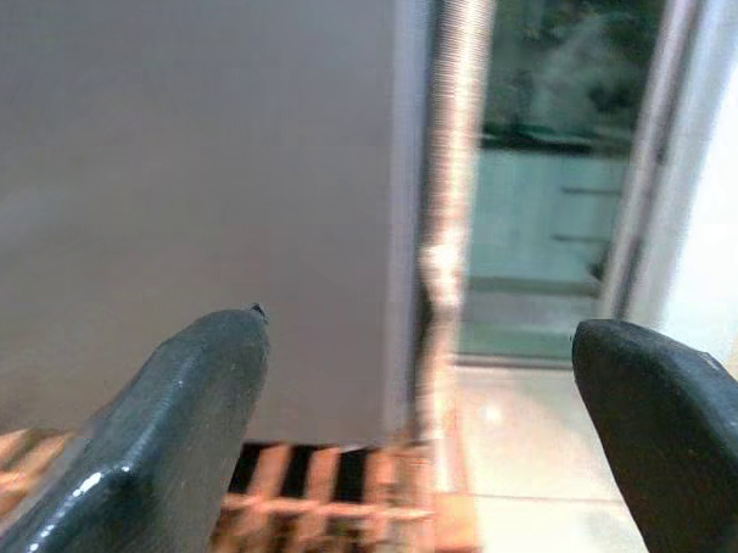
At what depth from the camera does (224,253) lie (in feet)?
1.234

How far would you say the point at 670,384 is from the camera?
0.069 metres

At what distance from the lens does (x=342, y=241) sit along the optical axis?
1.211ft

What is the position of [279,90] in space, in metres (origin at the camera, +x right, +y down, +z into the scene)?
(-0.058, -0.121, 0.329)

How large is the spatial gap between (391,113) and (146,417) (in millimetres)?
301

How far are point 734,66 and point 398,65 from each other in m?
1.208

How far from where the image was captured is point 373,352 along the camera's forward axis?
40.4cm

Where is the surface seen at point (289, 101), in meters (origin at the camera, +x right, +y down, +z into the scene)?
(-0.052, -0.115, 0.331)

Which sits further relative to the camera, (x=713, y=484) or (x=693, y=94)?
(x=693, y=94)

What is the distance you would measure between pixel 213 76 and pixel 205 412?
1.006 ft

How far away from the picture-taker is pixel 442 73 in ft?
1.071

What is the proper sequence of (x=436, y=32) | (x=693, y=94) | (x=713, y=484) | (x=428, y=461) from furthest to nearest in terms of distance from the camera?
1. (x=693, y=94)
2. (x=428, y=461)
3. (x=436, y=32)
4. (x=713, y=484)

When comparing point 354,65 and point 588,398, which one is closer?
point 588,398

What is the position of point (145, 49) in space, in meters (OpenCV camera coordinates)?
(-0.142, -0.144, 0.322)

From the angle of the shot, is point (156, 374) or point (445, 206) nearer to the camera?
point (156, 374)

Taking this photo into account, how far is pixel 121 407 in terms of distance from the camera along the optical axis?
6.5 centimetres

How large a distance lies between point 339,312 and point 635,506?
1.054 feet

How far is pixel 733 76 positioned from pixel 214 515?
1463 millimetres

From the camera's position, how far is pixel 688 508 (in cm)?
6.4

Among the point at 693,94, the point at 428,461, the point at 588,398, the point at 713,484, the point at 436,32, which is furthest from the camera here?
the point at 693,94

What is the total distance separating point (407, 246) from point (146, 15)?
0.224m

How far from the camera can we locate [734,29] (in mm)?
1109

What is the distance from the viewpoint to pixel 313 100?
33.0 cm
